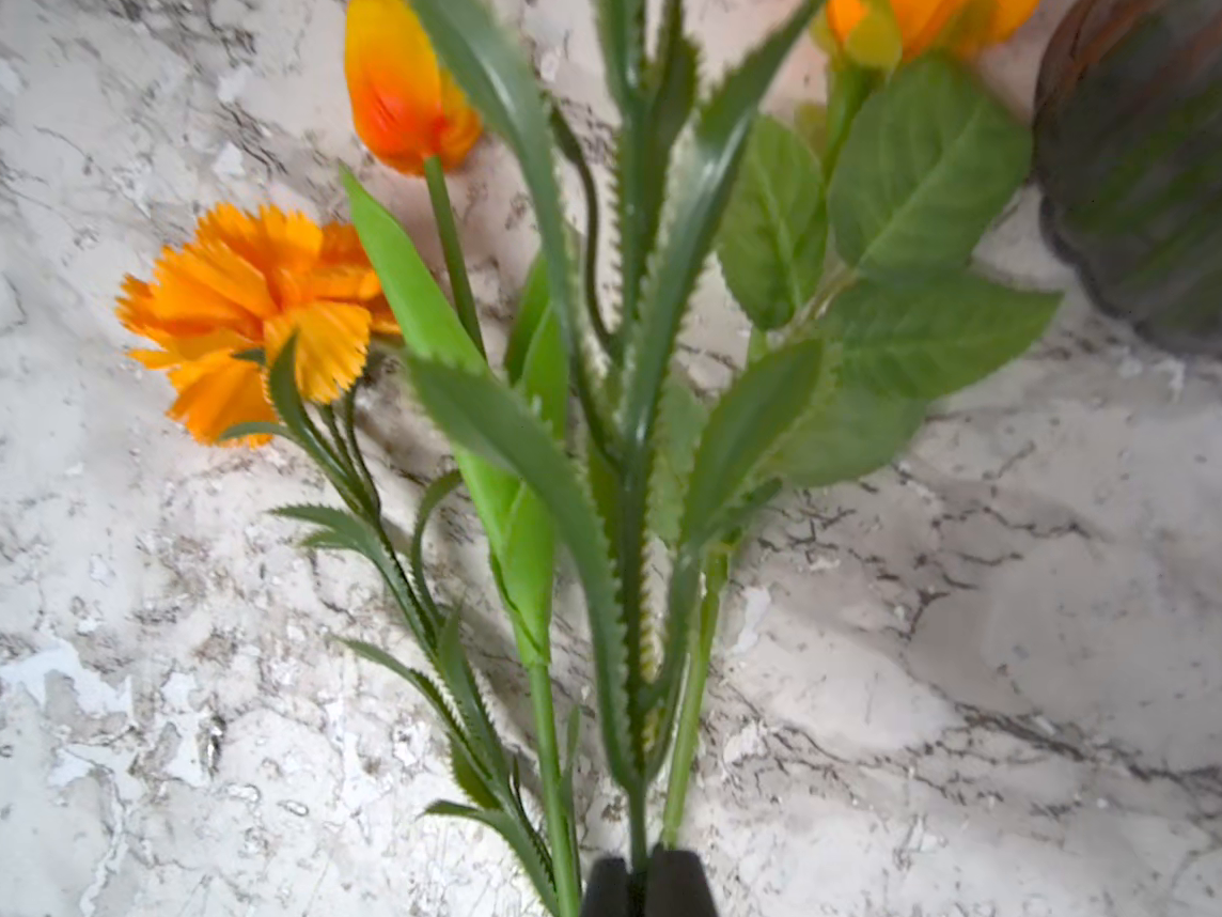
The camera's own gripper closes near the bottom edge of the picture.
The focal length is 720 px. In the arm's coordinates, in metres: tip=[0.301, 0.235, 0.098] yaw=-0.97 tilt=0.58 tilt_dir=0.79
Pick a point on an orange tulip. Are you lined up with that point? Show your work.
Orange tulip: at (410, 109)
Spot straight below the gripper: (672, 747)
Gap right in the image ≈ -0.064 m
Gap up in the image ≈ 0.148 m
Image right, in the arm's axes = (cos(yaw), sin(yaw)) = (cos(-0.97), sin(-0.97)) = (0.565, -0.825)
Image up, in the arm's axes = (-sin(yaw), cos(yaw)) = (0.825, 0.565)
Move = gap right × image right + gap up × image up = -0.064 × (0.565, -0.825) + 0.148 × (0.825, 0.565) = (0.086, 0.136) m
Target = tip + move = (0.301, 0.235) + (0.086, 0.136) = (0.387, 0.371) m
Length of the move = √(0.086² + 0.136²) = 0.161 m
Lined up (within 0.02 m)? 0.161 ≥ 0.02, so no
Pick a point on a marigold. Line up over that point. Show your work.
Marigold: at (268, 278)
Spot straight below the gripper: (672, 747)
Gap right in the image ≈ -0.094 m
Gap up in the image ≈ 0.105 m
Image right, in the arm's axes = (cos(yaw), sin(yaw)) = (cos(-0.97), sin(-0.97)) = (0.565, -0.825)
Image up, in the arm's axes = (-sin(yaw), cos(yaw)) = (0.825, 0.565)
Move = gap right × image right + gap up × image up = -0.094 × (0.565, -0.825) + 0.105 × (0.825, 0.565) = (0.034, 0.137) m
Target = tip + move = (0.301, 0.235) + (0.034, 0.137) = (0.335, 0.372) m
Length of the move = √(0.034² + 0.137²) = 0.141 m
Lined up before moving (within 0.02 m)? 0.141 ≥ 0.02, so no
